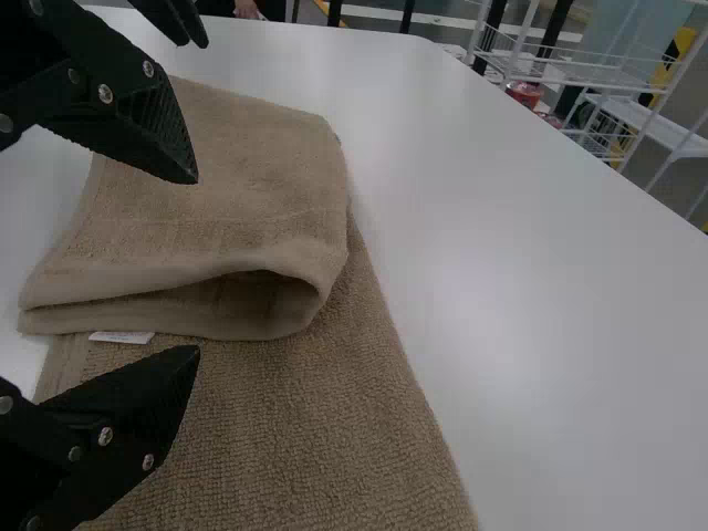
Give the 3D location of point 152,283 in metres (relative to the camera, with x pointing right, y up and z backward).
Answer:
(-0.103, -0.010, -0.217)

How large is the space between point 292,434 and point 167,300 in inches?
3.89

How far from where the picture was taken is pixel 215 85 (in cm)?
49.2

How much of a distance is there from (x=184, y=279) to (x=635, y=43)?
234.0 cm

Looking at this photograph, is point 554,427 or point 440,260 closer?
point 554,427

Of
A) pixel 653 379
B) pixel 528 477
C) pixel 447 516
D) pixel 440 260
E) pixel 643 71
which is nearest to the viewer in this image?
pixel 447 516

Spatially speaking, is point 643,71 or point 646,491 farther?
point 643,71

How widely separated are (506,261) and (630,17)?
2.117m

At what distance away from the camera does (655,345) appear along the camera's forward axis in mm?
275

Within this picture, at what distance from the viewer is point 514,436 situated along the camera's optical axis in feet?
0.691

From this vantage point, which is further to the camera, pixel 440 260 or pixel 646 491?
pixel 440 260

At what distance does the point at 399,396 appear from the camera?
0.201 m

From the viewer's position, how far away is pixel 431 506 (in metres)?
0.163

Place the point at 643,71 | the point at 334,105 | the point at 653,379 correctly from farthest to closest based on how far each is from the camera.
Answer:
the point at 643,71
the point at 334,105
the point at 653,379

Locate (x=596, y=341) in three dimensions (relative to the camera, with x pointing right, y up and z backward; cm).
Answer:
(14.8, -4.9, -26.9)

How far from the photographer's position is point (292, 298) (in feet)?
0.774

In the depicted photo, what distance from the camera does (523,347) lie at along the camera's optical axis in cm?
25.6

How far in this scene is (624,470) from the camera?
0.672ft

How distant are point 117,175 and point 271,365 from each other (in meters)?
0.188

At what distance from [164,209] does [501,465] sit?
0.240m

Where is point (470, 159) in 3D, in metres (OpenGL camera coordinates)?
(0.114, 0.105, -0.443)

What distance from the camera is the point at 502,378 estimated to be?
236mm

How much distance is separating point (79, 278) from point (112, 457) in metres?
0.145
